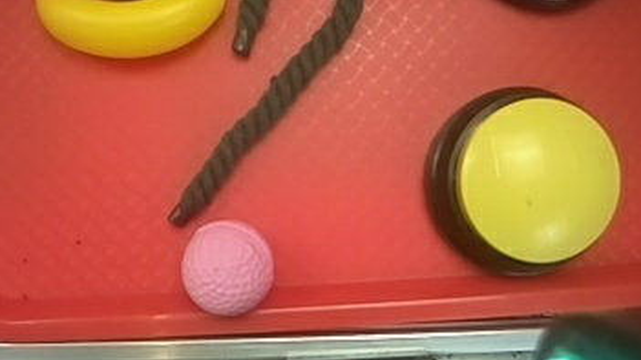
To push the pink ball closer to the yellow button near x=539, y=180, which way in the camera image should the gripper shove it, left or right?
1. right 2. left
1.
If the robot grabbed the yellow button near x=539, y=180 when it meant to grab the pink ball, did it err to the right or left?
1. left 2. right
2.
